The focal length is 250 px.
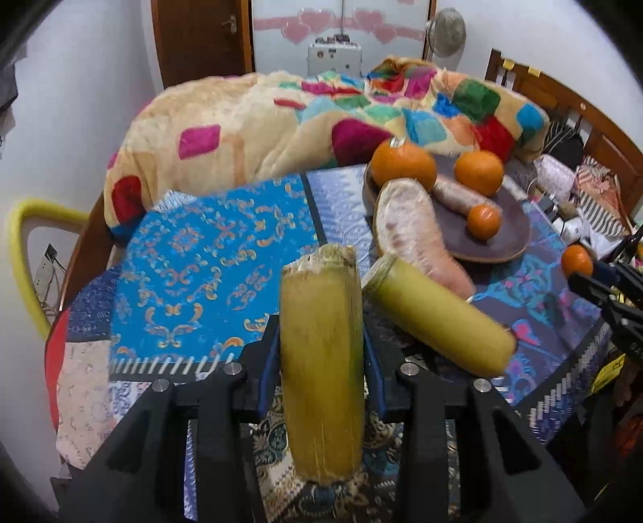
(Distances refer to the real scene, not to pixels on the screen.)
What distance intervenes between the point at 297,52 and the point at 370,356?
2.086m

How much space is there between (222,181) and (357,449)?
1.438 ft

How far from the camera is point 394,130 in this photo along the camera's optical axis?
0.465 metres

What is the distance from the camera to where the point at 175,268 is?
0.644 ft

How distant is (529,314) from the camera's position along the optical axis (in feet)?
0.516

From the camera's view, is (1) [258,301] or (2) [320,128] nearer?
(1) [258,301]

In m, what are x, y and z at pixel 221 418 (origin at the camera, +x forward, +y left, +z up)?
(0.052, 0.027, -0.042)

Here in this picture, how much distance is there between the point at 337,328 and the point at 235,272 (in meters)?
0.131

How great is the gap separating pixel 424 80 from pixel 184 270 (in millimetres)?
924

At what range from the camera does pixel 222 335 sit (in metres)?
0.158

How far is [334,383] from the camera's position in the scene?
0.278 ft

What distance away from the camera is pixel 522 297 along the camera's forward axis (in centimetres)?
16.8

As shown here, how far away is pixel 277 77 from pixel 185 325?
89.7cm

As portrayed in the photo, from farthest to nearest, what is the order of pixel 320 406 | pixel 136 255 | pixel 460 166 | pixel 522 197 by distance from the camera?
pixel 522 197 → pixel 460 166 → pixel 136 255 → pixel 320 406

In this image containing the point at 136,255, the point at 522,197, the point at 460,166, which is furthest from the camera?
the point at 522,197

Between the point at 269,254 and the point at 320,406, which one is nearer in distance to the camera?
the point at 320,406

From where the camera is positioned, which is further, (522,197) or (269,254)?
(522,197)

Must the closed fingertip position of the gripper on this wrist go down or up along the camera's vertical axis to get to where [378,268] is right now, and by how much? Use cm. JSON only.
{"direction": "up", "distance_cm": 3.0}

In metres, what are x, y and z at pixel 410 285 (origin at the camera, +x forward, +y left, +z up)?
(0.135, -0.051, -0.015)

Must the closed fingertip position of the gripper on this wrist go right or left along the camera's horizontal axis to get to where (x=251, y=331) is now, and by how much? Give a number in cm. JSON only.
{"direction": "left", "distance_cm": 4.9}

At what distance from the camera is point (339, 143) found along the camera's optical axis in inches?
15.95

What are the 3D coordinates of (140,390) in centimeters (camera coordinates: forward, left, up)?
(12.4, 13.2, -9.5)

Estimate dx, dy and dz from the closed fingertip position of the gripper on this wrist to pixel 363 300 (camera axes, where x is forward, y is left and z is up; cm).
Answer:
(1.6, -2.5, 1.0)

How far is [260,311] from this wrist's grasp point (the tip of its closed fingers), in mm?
60

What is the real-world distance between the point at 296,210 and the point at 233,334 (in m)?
0.136

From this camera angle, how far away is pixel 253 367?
0.251 feet

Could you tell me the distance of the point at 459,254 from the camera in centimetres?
17.9
